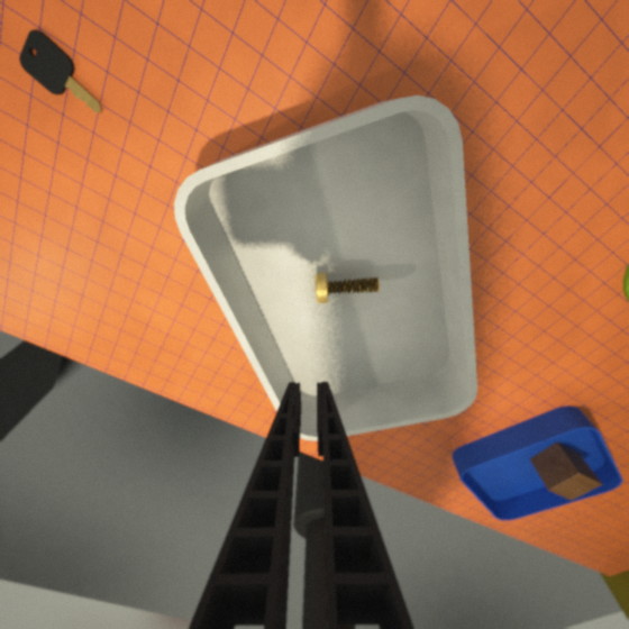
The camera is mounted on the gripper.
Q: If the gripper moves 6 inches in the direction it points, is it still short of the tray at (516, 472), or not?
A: No.
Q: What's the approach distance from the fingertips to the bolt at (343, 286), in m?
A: 0.105 meters.
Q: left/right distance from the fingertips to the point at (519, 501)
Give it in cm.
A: 25.7 centimeters right.
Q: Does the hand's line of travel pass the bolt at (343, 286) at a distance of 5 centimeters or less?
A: Yes.
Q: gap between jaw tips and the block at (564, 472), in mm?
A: 339 millimeters.
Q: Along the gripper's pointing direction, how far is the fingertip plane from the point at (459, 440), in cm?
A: 12.0 centimeters.
